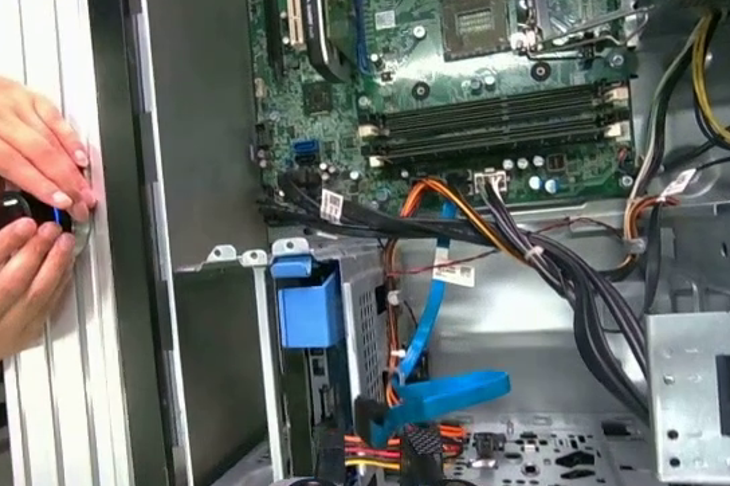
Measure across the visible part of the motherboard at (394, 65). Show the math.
Real size ≈ 25.2 cm
Opposite edges: (254, 65), (632, 65)
Apparent size = 632 − 254 = 378 px
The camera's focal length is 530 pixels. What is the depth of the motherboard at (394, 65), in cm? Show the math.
Distance from the camera = focal length × real size / apparent size = 530 × 25.2 / 378 = 35.3 cm
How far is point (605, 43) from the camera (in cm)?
31.9
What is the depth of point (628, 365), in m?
0.289
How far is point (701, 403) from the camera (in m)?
0.187
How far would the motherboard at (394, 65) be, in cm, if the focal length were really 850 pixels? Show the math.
Distance from the camera = focal length × real size / apparent size = 850 × 25.2 / 378 = 56.7 cm
